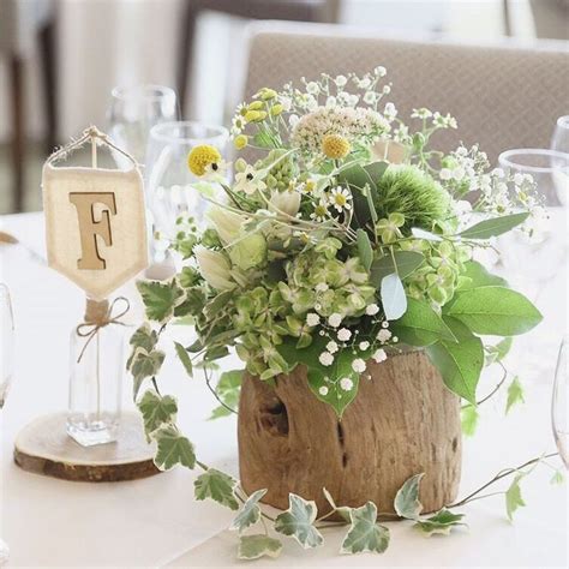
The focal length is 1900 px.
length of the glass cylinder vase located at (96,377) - 10cm
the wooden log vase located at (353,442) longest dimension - 15cm
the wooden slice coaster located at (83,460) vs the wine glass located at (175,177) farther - the wine glass
